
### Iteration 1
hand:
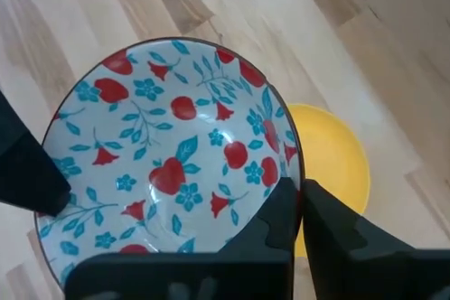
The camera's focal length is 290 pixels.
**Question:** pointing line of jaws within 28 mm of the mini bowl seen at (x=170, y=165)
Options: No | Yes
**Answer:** No


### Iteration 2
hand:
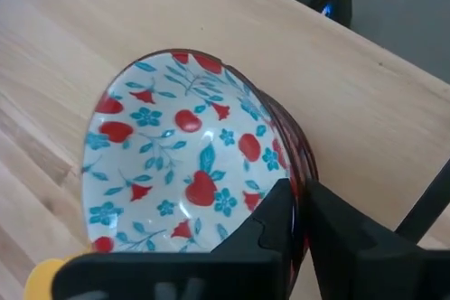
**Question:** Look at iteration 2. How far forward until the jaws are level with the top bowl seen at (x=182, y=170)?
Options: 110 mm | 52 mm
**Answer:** 52 mm

